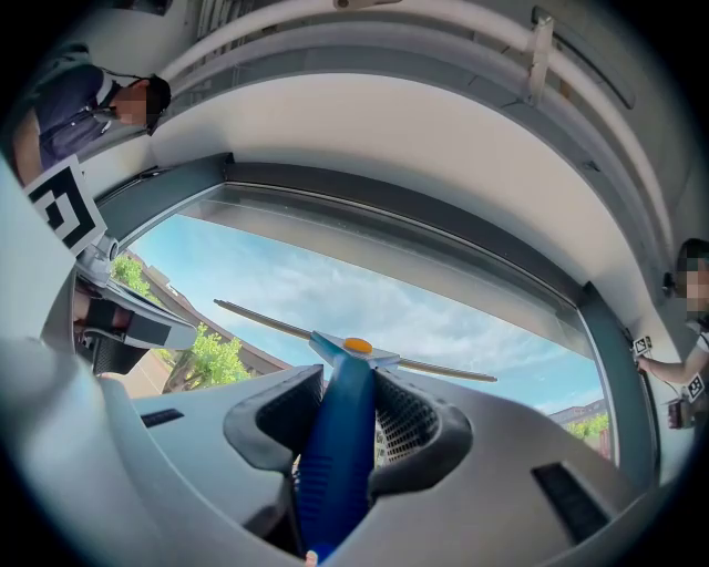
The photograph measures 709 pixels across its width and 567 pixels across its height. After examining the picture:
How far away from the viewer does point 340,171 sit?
46.0 cm

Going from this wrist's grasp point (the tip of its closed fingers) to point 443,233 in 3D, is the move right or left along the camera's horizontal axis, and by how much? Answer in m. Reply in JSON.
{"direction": "right", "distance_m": 0.280}

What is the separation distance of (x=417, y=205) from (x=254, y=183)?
1.918 ft

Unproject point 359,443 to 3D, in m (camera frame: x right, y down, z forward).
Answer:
(0.004, 0.074, 0.063)

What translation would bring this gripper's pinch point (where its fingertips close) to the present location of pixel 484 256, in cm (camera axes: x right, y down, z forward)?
(42.1, -15.2, 32.8)

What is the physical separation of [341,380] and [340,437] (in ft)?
0.114

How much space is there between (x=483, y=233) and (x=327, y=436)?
1.932 feet

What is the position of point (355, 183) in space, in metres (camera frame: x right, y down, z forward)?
(0.014, -0.320, 0.461)

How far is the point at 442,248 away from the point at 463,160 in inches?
10.21

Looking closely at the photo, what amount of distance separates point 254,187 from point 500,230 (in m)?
0.861

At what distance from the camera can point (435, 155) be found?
34.4cm

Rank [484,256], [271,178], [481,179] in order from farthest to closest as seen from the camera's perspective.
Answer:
[271,178] → [484,256] → [481,179]

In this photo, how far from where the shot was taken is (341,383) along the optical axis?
0.094 metres

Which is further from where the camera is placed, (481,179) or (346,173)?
(346,173)

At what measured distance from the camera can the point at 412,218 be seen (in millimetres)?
450

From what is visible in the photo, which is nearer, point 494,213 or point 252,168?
point 494,213

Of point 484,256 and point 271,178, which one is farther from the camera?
point 271,178

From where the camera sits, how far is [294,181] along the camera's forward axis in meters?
0.492

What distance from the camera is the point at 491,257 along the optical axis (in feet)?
1.402

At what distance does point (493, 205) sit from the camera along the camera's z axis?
1.205 ft

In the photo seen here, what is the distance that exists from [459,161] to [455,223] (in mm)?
173

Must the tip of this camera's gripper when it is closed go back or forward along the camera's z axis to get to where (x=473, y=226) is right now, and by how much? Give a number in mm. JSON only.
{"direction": "forward", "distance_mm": 311}

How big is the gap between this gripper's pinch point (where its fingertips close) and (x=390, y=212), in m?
0.465

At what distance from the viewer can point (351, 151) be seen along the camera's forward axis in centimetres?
40.5

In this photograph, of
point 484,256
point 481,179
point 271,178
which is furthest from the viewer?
point 271,178

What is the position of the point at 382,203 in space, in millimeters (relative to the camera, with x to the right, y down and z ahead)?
(95, -250, 457)

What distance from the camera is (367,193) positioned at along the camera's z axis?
460 mm
